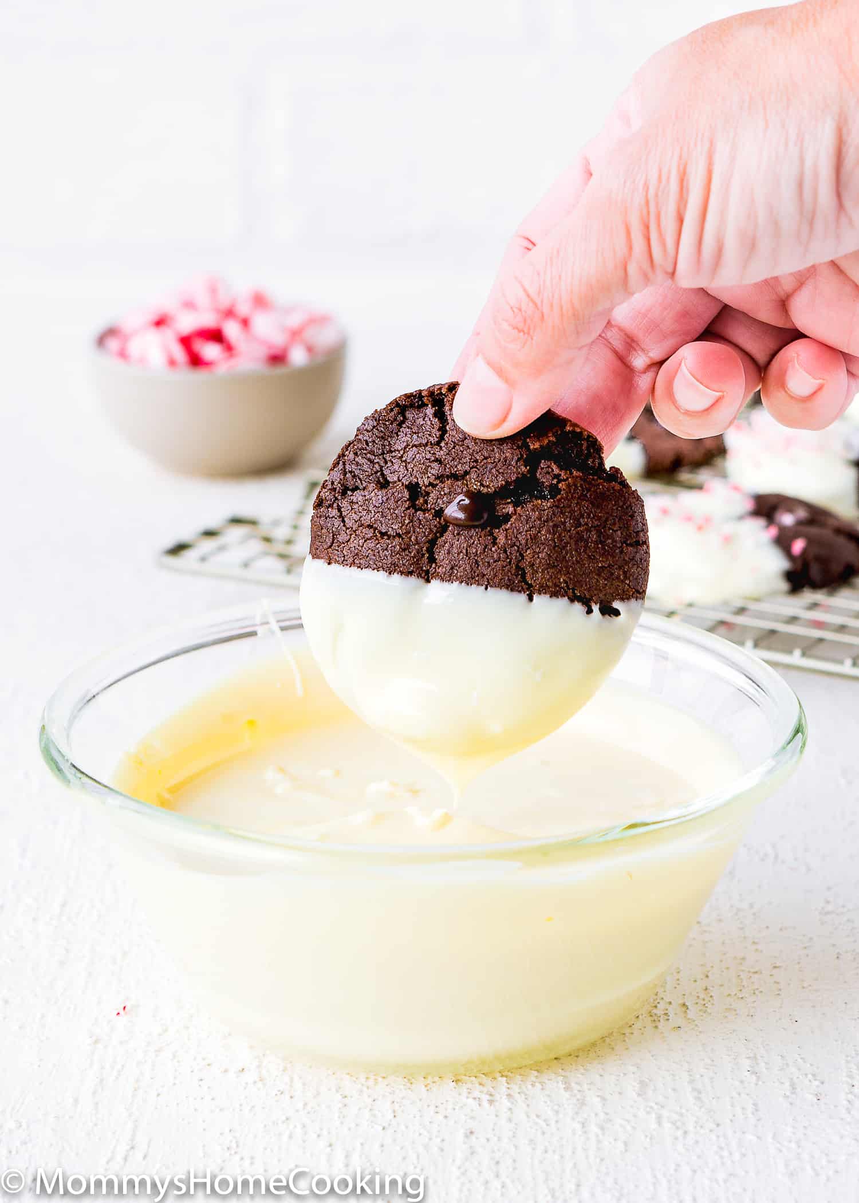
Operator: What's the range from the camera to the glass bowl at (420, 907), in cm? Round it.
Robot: around 36 centimeters
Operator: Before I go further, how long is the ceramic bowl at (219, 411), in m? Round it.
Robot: around 0.08 meters
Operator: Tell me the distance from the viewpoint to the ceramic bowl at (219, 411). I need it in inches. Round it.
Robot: around 29 inches
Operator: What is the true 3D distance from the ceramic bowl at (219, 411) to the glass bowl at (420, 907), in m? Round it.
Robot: around 0.40 meters
